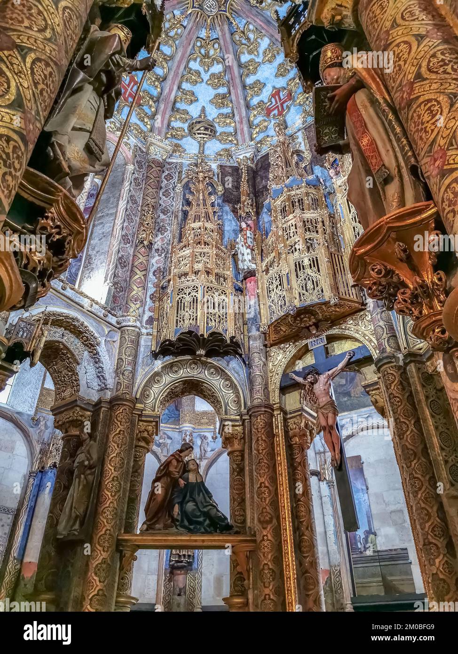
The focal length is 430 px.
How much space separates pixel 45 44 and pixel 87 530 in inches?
312

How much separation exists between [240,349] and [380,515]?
833 cm

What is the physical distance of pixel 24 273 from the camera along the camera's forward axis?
379cm

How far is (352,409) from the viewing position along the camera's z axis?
1678cm

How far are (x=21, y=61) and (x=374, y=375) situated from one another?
866 cm

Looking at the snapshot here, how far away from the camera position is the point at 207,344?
448 inches

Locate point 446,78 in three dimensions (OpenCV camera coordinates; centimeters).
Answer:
(189, -215, 375)

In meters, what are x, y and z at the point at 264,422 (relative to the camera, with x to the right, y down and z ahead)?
(0.84, 2.26, 10.27)

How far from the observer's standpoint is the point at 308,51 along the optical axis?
7.38 meters

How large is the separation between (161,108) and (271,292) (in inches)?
400

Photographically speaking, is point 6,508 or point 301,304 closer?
point 301,304

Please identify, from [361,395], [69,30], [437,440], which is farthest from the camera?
[361,395]

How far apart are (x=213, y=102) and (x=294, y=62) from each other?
37.9ft

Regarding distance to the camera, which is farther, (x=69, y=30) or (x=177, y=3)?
(x=177, y=3)

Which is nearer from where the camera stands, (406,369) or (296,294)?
(406,369)

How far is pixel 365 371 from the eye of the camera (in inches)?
395

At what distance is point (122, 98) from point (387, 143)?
44.6 ft

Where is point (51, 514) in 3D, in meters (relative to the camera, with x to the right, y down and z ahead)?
(-3.63, 3.81, 8.83)

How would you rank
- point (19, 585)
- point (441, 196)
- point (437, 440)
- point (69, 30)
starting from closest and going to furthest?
point (441, 196), point (69, 30), point (437, 440), point (19, 585)

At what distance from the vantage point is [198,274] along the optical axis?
12414 mm

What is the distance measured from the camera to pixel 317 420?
10.6 meters

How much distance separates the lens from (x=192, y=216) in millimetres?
14102

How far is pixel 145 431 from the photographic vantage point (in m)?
10.1
